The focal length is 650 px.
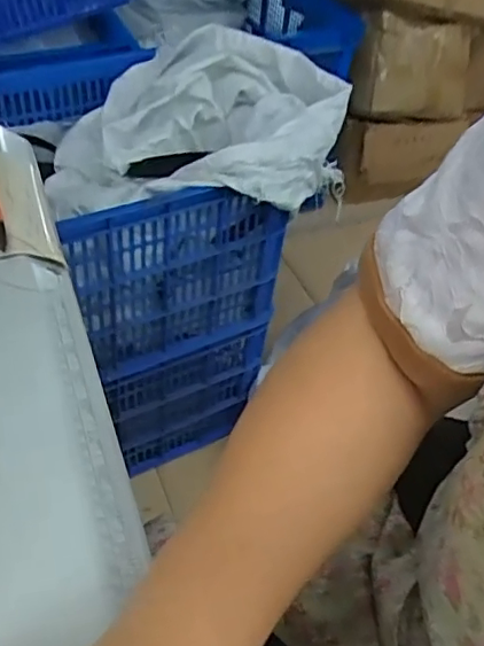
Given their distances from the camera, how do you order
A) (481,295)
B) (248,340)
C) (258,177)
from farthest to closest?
(248,340), (258,177), (481,295)

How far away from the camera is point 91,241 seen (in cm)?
79.3

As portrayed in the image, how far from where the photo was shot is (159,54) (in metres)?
1.009

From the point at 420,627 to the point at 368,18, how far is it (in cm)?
145.1

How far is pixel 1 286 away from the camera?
18.06 inches

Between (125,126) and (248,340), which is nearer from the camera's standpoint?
(125,126)

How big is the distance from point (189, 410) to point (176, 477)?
14.7 cm

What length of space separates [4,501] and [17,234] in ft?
0.661

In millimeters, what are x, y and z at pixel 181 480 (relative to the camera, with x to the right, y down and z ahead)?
(-110, 285, 1173)

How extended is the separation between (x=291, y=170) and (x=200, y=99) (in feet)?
0.613

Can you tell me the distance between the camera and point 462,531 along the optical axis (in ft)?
0.923

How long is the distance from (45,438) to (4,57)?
2.879 ft

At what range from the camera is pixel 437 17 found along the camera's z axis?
4.932 feet

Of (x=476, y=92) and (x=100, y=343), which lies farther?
(x=476, y=92)

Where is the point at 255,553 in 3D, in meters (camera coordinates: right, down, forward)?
(0.006, 0.101, 0.285)

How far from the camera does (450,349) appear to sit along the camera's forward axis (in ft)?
0.973

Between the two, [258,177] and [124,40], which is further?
[124,40]

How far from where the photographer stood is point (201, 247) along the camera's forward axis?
2.861ft

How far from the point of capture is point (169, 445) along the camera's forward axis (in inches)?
45.11

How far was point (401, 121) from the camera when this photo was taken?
1.608 meters

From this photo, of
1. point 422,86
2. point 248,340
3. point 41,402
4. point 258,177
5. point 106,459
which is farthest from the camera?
point 422,86

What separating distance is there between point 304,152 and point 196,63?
22.6 centimetres

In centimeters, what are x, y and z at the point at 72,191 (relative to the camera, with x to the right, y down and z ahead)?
(-21.7, -16.9, 82.7)
